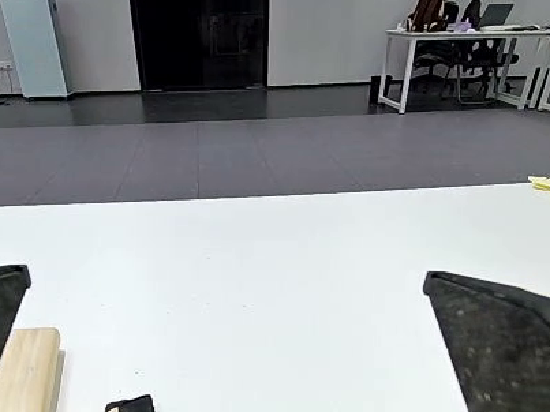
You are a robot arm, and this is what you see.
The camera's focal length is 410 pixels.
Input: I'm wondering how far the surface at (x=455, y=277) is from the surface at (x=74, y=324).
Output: 25.1 centimetres.
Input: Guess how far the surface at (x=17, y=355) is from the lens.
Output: 21.4 centimetres.
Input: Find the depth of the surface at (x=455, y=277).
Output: 9.1 centimetres.
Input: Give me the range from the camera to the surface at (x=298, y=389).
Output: 22.2 centimetres.
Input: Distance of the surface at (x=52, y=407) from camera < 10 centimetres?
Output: Nope.
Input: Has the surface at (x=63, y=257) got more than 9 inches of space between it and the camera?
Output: Yep.
